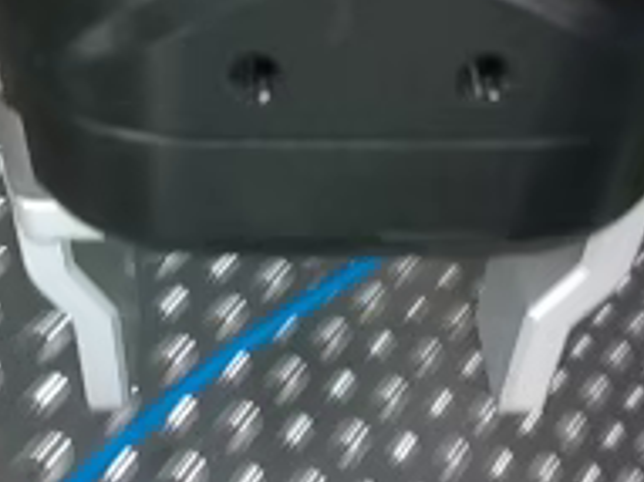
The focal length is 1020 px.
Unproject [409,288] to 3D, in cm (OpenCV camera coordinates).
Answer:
(2.3, 1.2, 26.8)

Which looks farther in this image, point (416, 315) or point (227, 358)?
point (416, 315)

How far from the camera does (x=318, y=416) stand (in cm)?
22.5

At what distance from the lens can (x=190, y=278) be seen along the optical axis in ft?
0.76

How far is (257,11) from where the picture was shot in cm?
7.6

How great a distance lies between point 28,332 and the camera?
200mm

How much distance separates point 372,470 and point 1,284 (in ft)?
0.29

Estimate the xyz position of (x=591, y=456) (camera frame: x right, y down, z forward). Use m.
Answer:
(0.067, 0.054, 0.260)

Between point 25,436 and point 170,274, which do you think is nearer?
point 25,436

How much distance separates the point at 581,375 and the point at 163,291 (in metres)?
0.12

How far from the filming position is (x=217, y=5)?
0.07 m

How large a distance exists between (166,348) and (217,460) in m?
0.03

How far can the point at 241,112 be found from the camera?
0.270 feet

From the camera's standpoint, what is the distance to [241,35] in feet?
0.25

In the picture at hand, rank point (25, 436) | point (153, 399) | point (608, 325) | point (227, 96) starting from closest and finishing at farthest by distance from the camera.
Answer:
1. point (227, 96)
2. point (25, 436)
3. point (153, 399)
4. point (608, 325)

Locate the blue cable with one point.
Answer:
(187, 392)

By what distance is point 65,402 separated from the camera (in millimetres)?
193

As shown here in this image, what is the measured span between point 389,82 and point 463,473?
17.1 cm
